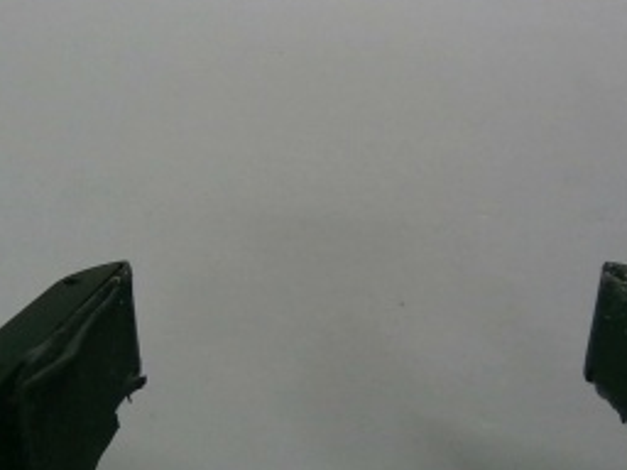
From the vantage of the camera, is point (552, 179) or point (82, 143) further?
point (82, 143)

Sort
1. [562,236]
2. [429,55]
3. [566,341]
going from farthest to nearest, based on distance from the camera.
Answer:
1. [429,55]
2. [562,236]
3. [566,341]

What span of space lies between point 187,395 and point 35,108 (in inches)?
6.17

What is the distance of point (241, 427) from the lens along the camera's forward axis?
13.7cm

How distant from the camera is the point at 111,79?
240 millimetres

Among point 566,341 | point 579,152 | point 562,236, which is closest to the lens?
point 566,341

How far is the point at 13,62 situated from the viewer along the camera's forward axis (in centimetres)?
25.7

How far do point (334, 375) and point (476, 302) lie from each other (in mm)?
47

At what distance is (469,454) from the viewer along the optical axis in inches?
5.08

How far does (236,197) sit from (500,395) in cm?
10.7

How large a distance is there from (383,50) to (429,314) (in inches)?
5.26

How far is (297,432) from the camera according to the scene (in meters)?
0.14

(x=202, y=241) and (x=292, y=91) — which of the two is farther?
(x=292, y=91)

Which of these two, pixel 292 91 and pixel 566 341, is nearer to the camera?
pixel 566 341

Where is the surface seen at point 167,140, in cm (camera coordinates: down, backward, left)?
(-3.7, -21.0, 5.7)

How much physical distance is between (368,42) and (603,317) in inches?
7.22

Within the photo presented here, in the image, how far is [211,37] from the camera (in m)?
0.25

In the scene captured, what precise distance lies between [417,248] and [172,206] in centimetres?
8.6

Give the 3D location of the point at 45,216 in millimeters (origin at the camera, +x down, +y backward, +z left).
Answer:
(-6, -190, 96)

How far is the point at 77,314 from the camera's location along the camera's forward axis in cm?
7.6

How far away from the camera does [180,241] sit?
0.583 ft

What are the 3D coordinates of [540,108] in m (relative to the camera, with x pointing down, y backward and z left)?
(-0.048, -0.206, -0.087)

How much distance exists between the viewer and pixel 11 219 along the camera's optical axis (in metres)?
0.19
